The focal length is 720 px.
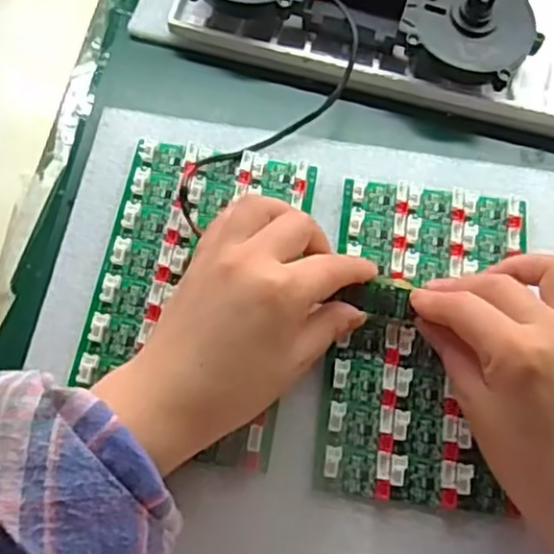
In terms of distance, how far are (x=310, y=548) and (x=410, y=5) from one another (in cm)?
31.1

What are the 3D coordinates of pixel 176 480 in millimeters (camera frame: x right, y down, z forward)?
(-49, 99, 368)

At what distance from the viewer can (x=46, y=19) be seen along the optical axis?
0.475 metres

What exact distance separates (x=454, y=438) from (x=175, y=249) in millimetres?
178

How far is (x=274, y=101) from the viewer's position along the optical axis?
0.468 m

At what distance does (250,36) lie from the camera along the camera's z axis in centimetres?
45.4

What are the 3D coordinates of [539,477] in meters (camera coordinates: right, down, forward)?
(0.115, 0.087, 0.320)

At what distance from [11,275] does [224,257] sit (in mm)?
148

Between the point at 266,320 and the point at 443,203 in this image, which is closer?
the point at 266,320

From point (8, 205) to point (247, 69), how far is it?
177 mm

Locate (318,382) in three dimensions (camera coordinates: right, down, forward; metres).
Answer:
(0.022, 0.055, 0.384)

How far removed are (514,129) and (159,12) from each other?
9.64 inches

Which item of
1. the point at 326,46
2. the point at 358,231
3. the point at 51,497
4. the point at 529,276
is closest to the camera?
the point at 51,497

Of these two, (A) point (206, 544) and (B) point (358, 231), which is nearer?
(A) point (206, 544)

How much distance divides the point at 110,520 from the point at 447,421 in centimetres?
17.2

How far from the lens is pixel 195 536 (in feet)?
1.188

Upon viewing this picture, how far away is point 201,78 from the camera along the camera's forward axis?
47.6 centimetres

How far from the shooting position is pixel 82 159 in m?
0.439

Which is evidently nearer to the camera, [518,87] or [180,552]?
[180,552]

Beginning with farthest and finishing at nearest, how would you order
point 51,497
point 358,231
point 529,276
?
point 358,231 → point 529,276 → point 51,497

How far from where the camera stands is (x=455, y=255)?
1.331ft

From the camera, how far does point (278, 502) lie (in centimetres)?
36.7

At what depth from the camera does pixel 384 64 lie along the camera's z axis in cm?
44.7
